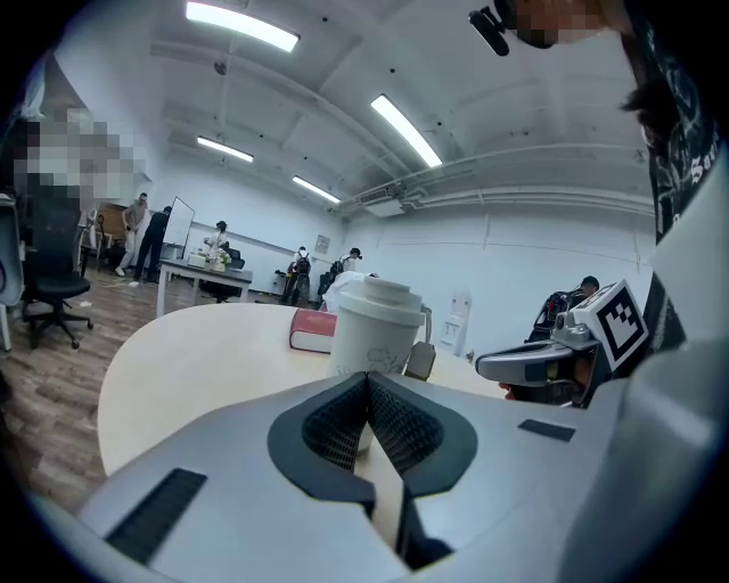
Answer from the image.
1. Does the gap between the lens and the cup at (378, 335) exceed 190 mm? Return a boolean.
False
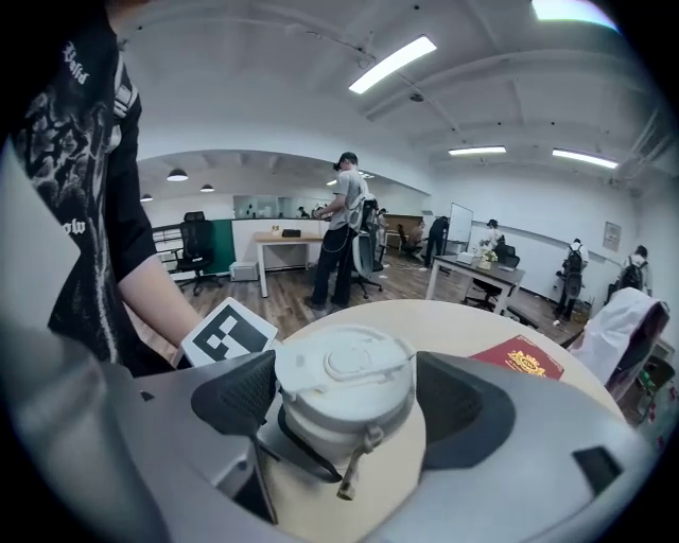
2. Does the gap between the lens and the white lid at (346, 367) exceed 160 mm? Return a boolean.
False
